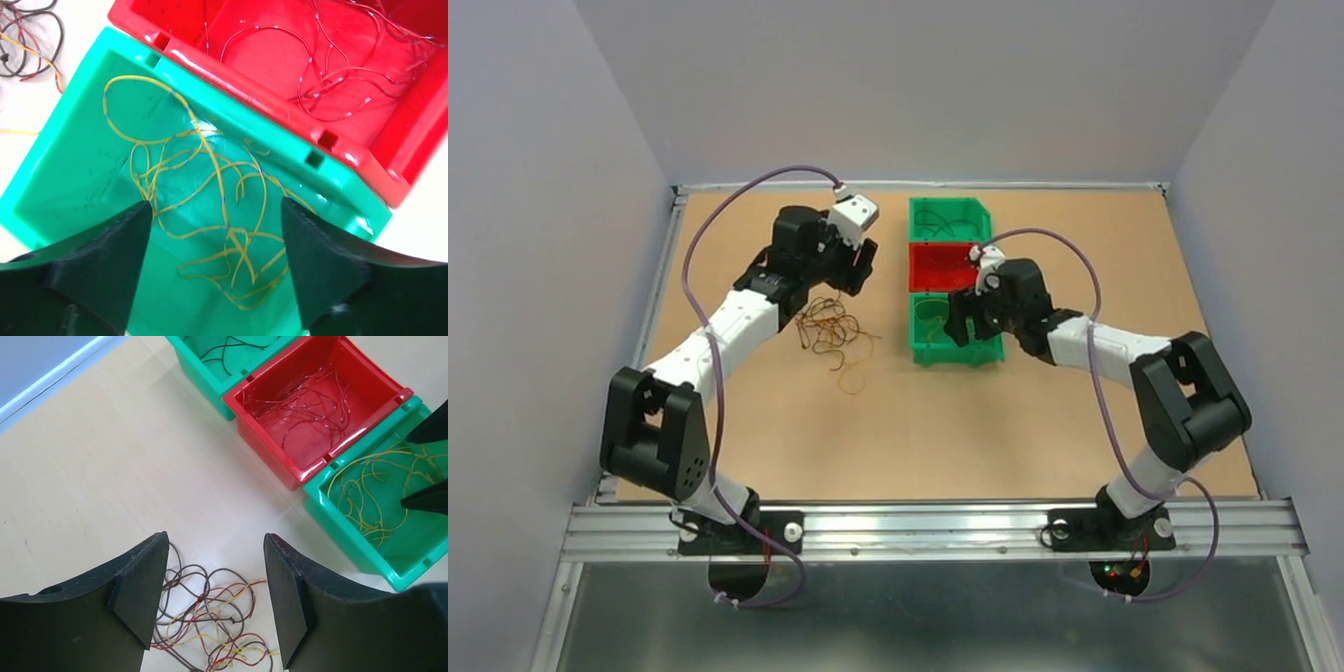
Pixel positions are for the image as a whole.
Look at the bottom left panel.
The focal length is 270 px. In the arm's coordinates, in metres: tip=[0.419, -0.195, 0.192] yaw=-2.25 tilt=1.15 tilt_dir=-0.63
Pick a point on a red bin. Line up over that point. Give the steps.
Red bin: at (262, 437)
Spot straight below the gripper: (237, 560)
Offset right in the image ≈ 0.032 m
Offset up in the image ≈ 0.107 m
Image right, in the arm's axes = (cos(yaw), sin(yaw)) = (cos(-2.25), sin(-2.25)) = (-0.628, -0.778)
Image up, in the arm's axes = (-sin(yaw), cos(yaw)) = (0.778, -0.628)
Move = offset right · image right + offset up · image up = 0.032 · (-0.628, -0.778) + 0.107 · (0.778, -0.628) = (0.063, -0.092) m
New position = tip + move = (0.419, -0.195) + (0.063, -0.092) = (0.482, -0.287) m
Distance to move = √(0.063² + (-0.092)²) = 0.112 m
Lined up before moving (within 0.02 m)? 0.112 ≥ 0.02, so no
